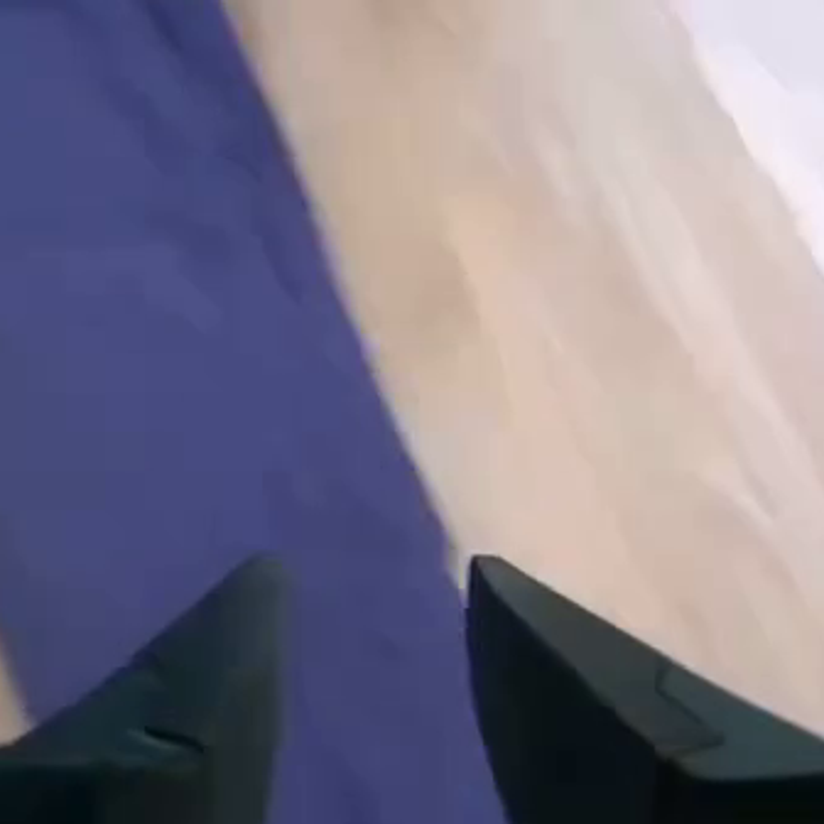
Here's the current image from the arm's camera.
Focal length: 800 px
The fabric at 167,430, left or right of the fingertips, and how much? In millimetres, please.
I'd say 47 millimetres to the left.
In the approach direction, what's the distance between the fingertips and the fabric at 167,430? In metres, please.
Close to 0.103 metres.
